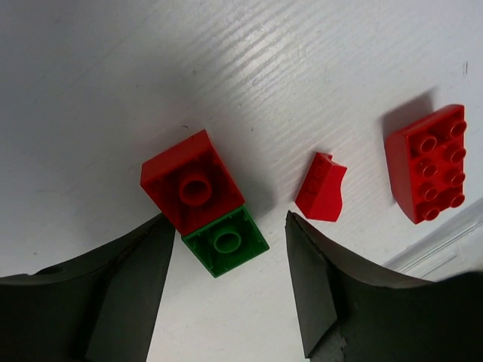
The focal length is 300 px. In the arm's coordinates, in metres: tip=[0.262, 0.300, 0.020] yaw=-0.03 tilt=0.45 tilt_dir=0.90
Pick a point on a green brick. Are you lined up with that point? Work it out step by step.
Green brick: at (228, 243)
Spot straight below the gripper: (229, 218)
Offset right in the picture ≈ -0.003 m
Offset up in the picture ≈ -0.006 m
Picture right, in the arm's axes = (cos(yaw), sin(yaw)) = (cos(-0.03), sin(-0.03)) = (1.000, -0.030)
Picture up, in the arm's axes = (-sin(yaw), cos(yaw)) = (0.030, 1.000)
Move = offset right × picture right + offset up × picture up = -0.003 × (1.000, -0.030) + (-0.006) × (0.030, 1.000) = (-0.003, -0.006) m
Target = tip + move = (0.262, 0.300) + (-0.003, -0.006) = (0.259, 0.294) m
Length of the move = √((-0.003)² + (-0.006)²) = 0.007 m
Lined up (within 0.02 m)? 0.007 < 0.02, so yes
